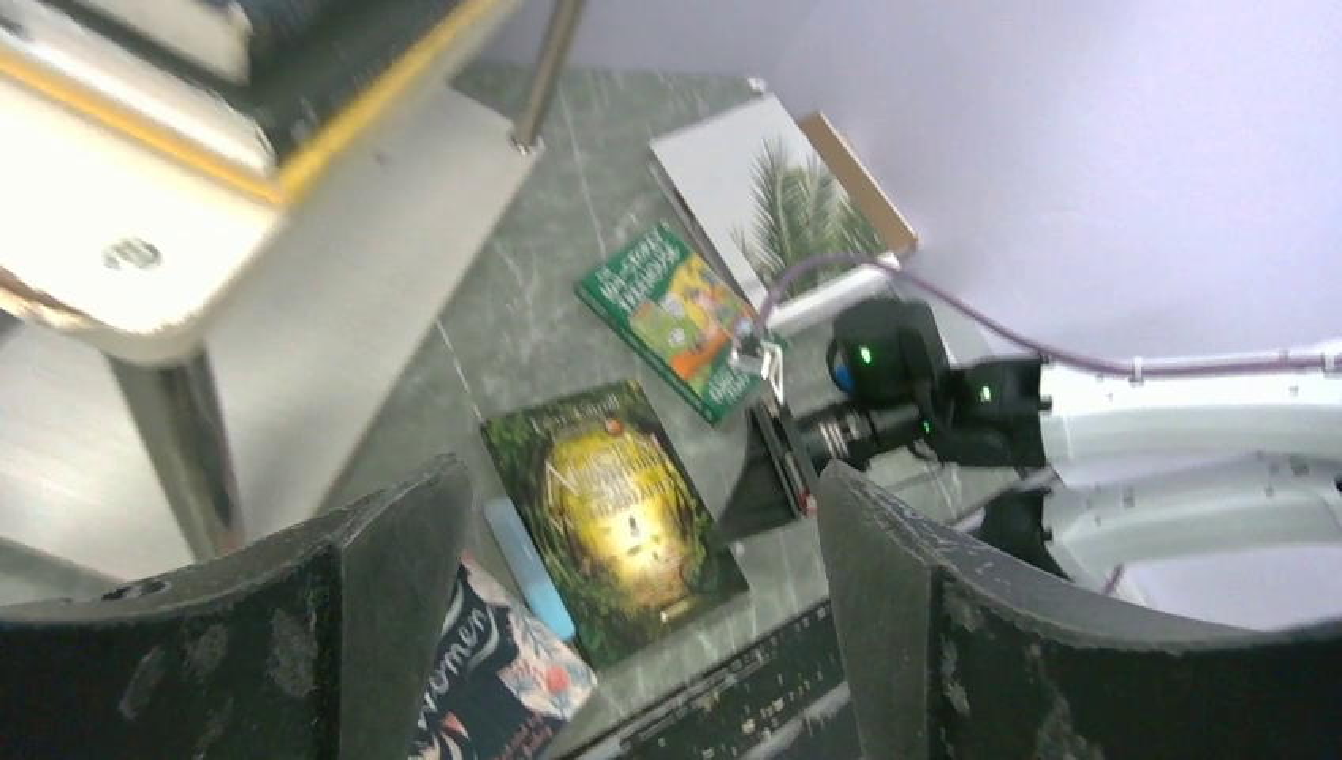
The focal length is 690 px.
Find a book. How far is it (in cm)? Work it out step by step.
Location: (613, 510)
Edges: (556, 399), (672, 631)
Size in the image = √((672 − 556)² + (631 − 399)²) = 259 px
Actual size ≈ 21.6 cm
Depth = focal length × actual size / size in the image = 690 × 21.6 / 259 = 57.5 cm
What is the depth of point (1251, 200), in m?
0.647
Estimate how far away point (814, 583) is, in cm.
62.8
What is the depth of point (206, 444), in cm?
23.7
